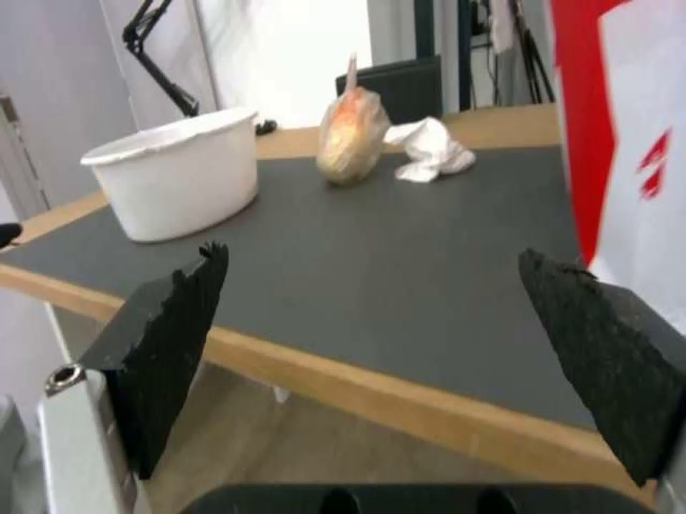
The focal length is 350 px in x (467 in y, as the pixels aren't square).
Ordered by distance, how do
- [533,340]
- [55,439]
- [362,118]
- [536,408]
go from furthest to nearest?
1. [362,118]
2. [533,340]
3. [536,408]
4. [55,439]

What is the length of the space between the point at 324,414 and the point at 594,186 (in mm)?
1217

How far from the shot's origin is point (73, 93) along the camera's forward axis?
1051 millimetres

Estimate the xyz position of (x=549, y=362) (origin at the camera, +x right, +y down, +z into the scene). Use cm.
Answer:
(11.5, 4.4, 19.4)

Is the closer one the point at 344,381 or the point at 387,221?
the point at 344,381

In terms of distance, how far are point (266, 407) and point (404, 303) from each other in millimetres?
1231

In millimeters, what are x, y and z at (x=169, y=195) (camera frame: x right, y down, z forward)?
(-207, -55, 407)

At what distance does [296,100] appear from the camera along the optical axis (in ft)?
3.26

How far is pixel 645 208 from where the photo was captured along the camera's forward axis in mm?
158

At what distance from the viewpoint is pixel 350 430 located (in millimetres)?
1220

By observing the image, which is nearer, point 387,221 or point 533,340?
point 533,340

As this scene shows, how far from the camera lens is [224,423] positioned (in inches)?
52.42

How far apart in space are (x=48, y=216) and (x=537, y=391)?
0.85 metres

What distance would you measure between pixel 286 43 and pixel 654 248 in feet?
3.12

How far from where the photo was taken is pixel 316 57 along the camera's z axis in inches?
36.34

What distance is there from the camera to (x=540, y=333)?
21.2 centimetres

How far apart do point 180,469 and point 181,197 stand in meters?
1.07

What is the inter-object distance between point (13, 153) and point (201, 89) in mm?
497

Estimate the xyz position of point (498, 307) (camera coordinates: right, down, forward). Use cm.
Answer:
(10.5, 2.5, 23.8)

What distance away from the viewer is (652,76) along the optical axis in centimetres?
14.8

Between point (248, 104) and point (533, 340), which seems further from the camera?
point (248, 104)

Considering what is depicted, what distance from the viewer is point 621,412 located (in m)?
0.08

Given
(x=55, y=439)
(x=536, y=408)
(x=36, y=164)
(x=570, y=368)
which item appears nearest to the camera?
(x=55, y=439)
